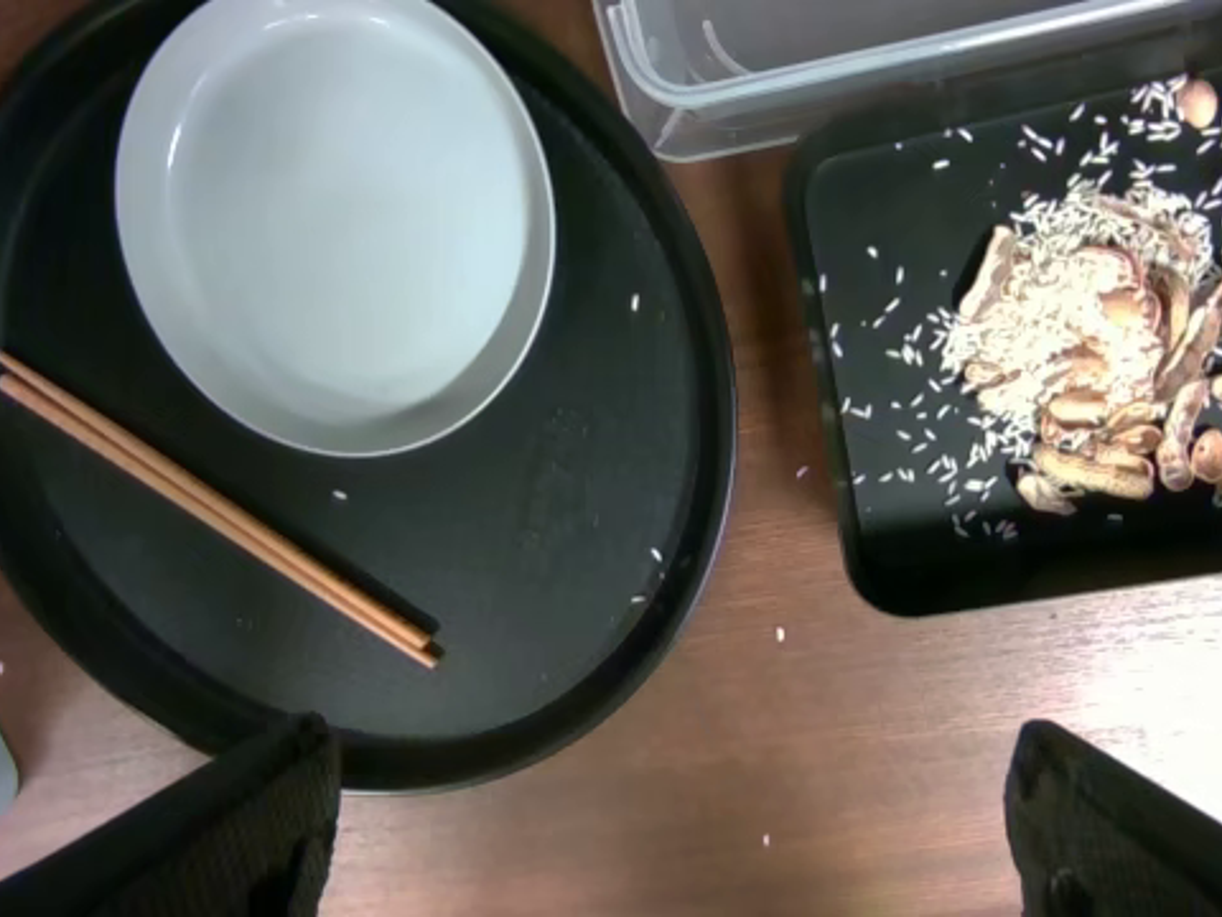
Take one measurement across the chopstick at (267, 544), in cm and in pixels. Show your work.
True size ≈ 23.9 cm
Edges: (9, 375), (435, 654)
Apparent size = sqrt((435 - 9)^2 + (654 - 375)^2) = 509 px
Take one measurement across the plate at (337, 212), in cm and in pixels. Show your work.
True size ≈ 18.5 cm
Edges: (118, 227), (553, 227)
Apparent size = 553 - 118 = 435 px
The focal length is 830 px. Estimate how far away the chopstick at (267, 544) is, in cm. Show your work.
Depth = focal length * true size / apparent size = 830 * 23.9 / 509 = 39.0 cm
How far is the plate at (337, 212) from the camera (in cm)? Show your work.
Depth = focal length * true size / apparent size = 830 * 18.5 / 435 = 35.3 cm
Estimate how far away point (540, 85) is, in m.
0.318
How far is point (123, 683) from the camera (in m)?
0.400
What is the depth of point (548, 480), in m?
0.364
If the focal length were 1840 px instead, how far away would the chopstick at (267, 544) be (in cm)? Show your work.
Depth = focal length * true size / apparent size = 1840 * 23.9 / 509 = 86.4 cm
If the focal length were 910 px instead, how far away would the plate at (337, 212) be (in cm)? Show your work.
Depth = focal length * true size / apparent size = 910 * 18.5 / 435 = 38.7 cm
